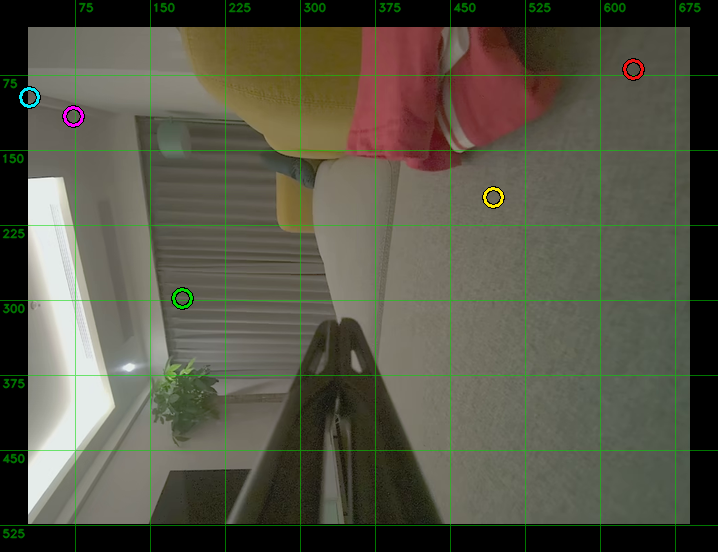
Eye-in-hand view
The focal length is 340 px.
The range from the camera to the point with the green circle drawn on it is 384 centimetres.
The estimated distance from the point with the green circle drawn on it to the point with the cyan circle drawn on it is 227 centimetres.
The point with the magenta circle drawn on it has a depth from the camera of 271 centimetres.
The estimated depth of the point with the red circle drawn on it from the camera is 13 centimetres.
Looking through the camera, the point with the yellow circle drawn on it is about 20 centimetres away.
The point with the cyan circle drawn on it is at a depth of 210 centimetres.
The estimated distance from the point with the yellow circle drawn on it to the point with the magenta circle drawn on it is 375 centimetres.
